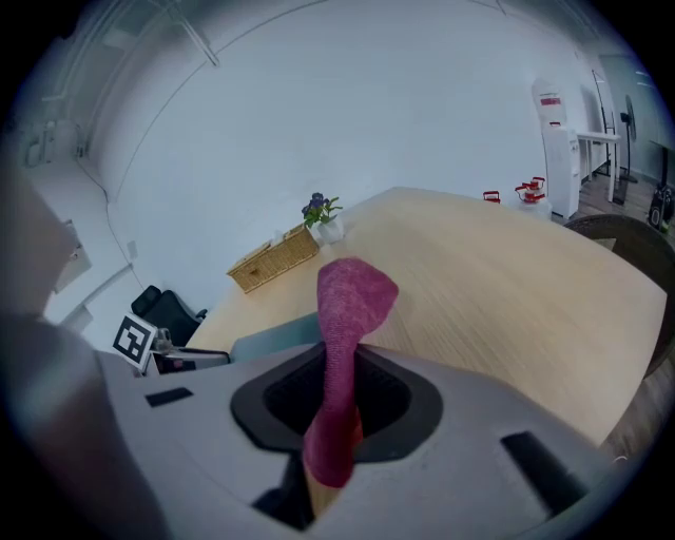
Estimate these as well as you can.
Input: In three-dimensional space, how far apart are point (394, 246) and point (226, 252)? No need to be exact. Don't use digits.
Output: one hundred twenty-two centimetres
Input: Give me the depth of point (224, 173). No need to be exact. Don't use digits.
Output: eighty centimetres
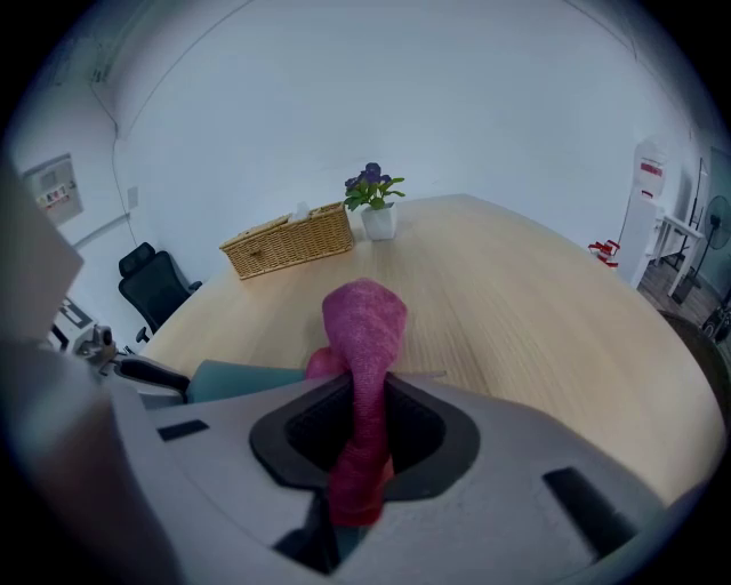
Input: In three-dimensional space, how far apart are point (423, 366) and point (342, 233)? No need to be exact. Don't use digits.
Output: thirty centimetres
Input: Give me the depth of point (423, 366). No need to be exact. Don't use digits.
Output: thirteen centimetres
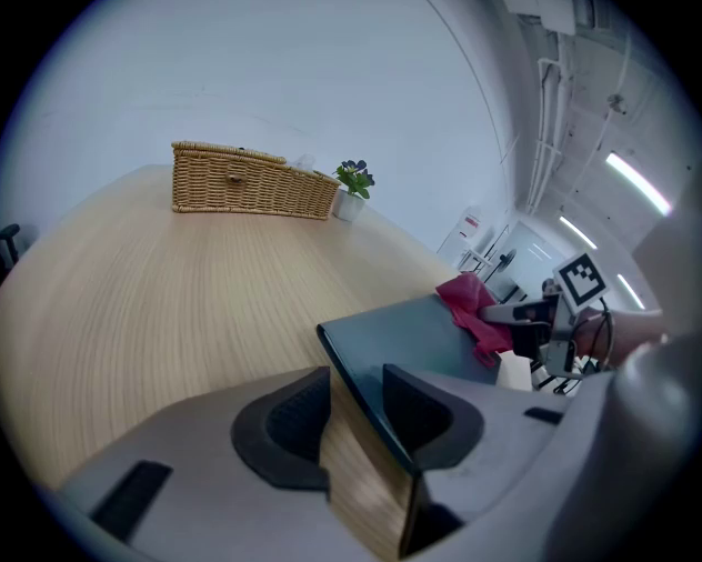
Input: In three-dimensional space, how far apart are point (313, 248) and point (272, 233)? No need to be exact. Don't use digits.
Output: seven centimetres
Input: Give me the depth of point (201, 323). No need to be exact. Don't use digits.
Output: nine centimetres
